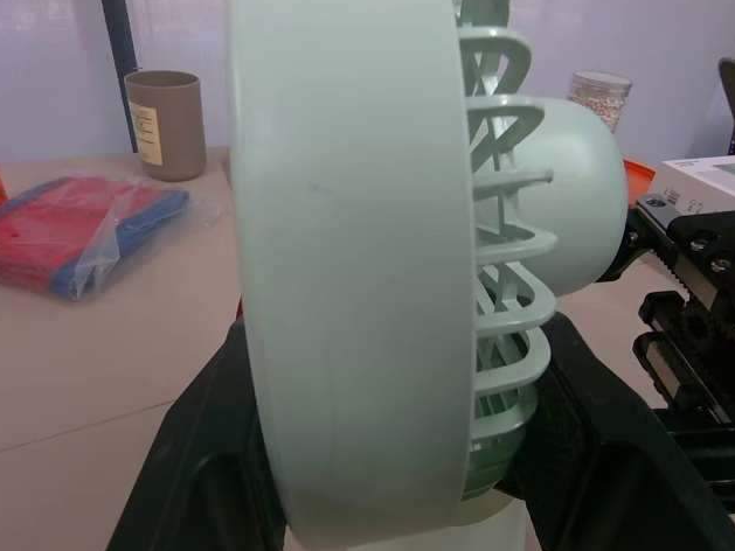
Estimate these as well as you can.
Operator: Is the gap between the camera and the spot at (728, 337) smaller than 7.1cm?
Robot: No
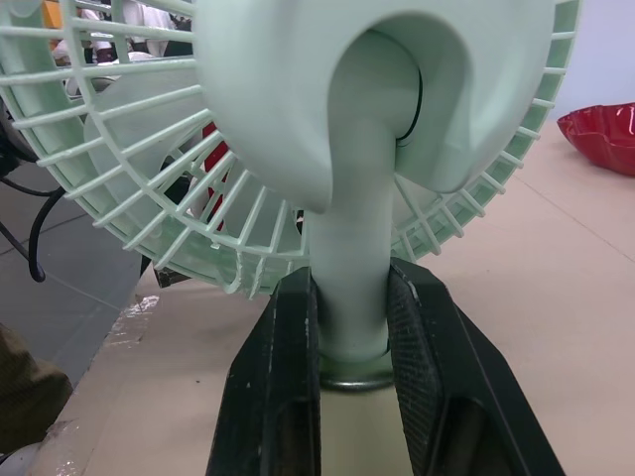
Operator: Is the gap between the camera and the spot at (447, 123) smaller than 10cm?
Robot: Yes
